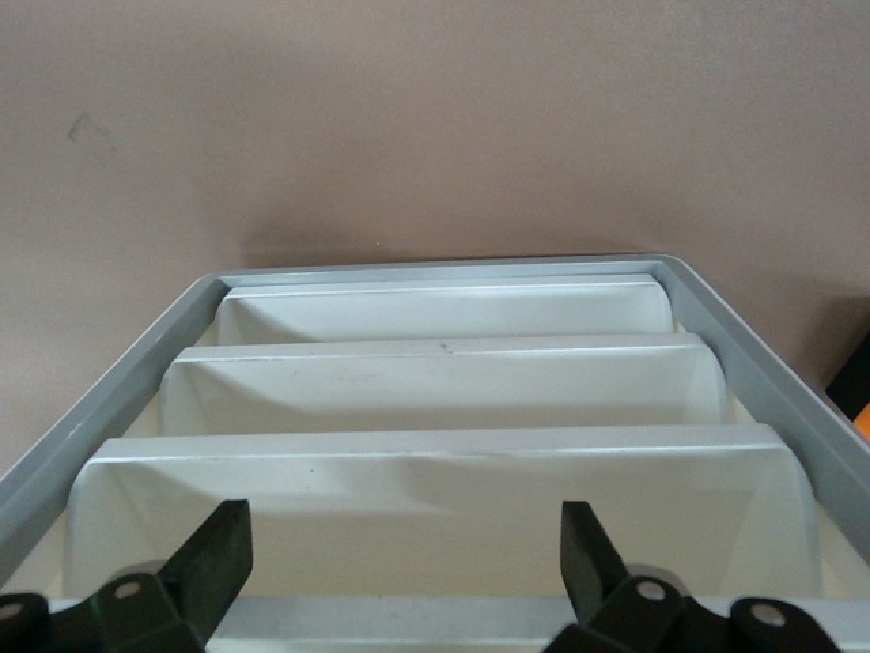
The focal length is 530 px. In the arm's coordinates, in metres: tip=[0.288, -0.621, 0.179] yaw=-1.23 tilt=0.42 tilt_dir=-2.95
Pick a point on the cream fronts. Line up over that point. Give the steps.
Cream fronts: pixel (435, 470)
Going straight down, the gripper lands at: (406, 531)
Offset right in the image ≈ 0.008 m
Offset up in the image ≈ 0.001 m
Image right, in the arm's axes = (cos(yaw), sin(yaw)) = (cos(-1.23), sin(-1.23)) = (0.334, -0.942)
Image up, in the arm's axes = (-sin(yaw), cos(yaw)) = (0.942, 0.334)
Move = offset right * image right + offset up * image up = 0.008 * (0.334, -0.942) + 0.001 * (0.942, 0.334) = (0.004, -0.007) m
Target = tip + move = (0.288, -0.621) + (0.004, -0.007) = (0.292, -0.628) m
Length of the move = sqrt(0.004^2 + (-0.007)^2) = 0.008 m
Already lined up (within 0.02 m)? 0.008 < 0.02, so yes
